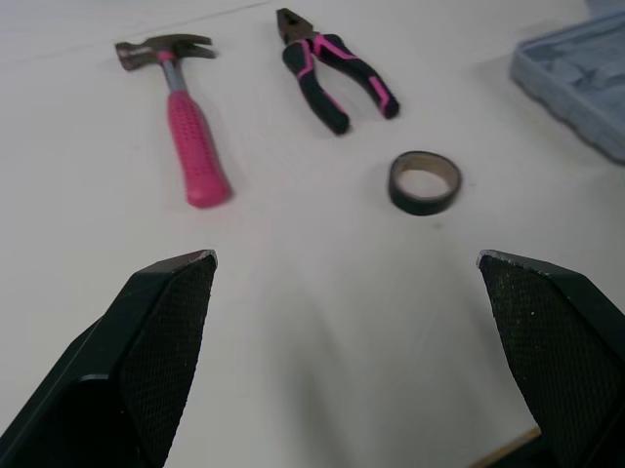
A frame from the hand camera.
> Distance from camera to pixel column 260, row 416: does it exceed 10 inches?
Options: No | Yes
No
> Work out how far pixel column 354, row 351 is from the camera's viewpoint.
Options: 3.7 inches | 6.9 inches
6.9 inches
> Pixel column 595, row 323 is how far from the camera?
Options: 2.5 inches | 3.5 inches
2.5 inches
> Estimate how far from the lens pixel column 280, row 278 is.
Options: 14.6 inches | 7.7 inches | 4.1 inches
7.7 inches
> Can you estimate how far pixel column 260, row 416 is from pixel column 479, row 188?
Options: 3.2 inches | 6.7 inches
6.7 inches
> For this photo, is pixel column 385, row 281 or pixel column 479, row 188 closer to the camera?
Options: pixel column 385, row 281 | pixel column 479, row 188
pixel column 385, row 281
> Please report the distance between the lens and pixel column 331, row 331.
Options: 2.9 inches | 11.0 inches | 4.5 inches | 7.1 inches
7.1 inches
